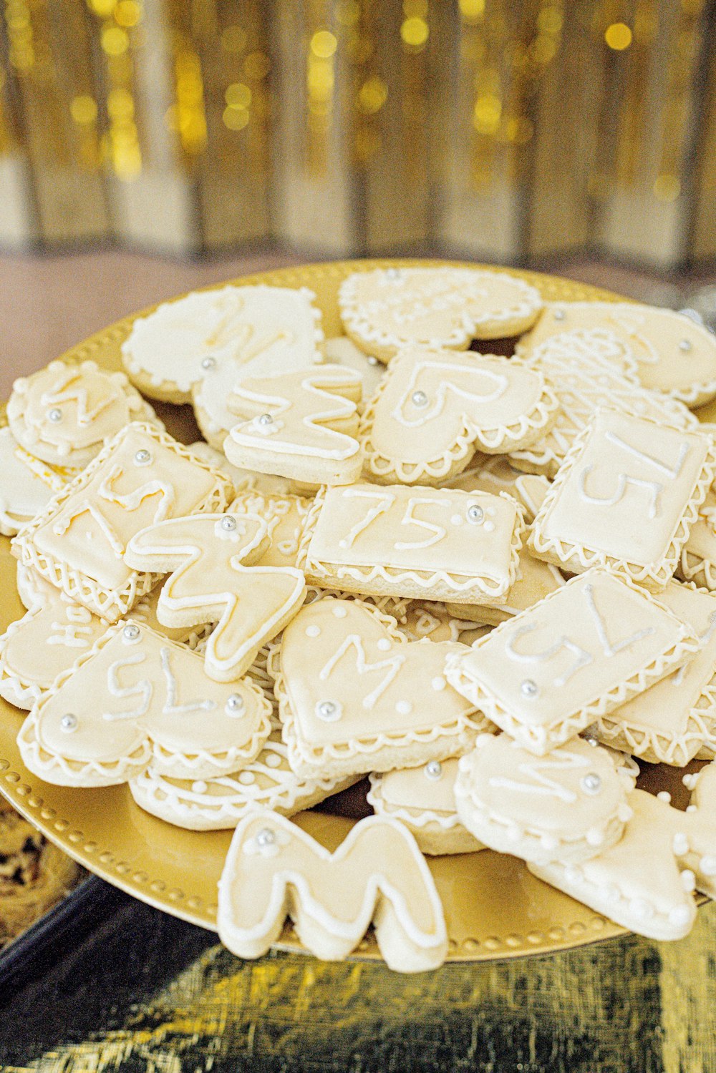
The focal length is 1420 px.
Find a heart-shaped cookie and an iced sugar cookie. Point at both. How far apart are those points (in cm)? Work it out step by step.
Heart-shaped cookie: pixel (142, 716), depth ≈ 46.3 cm
Iced sugar cookie: pixel (570, 658), depth ≈ 46.6 cm
Offset in the image plane ≈ 14.1 cm
Depth offset = 46.6 - 46.3 = 0.3 cm
Straight-line distance = √(offset in the image plane² + depth offset²) = √(14.1² + 0.3²) = 14.1 cm
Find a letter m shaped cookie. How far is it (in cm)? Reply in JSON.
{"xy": [332, 892], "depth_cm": 43.1}
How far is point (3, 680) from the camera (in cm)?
48.9
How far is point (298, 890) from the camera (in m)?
0.430
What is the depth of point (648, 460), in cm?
52.8
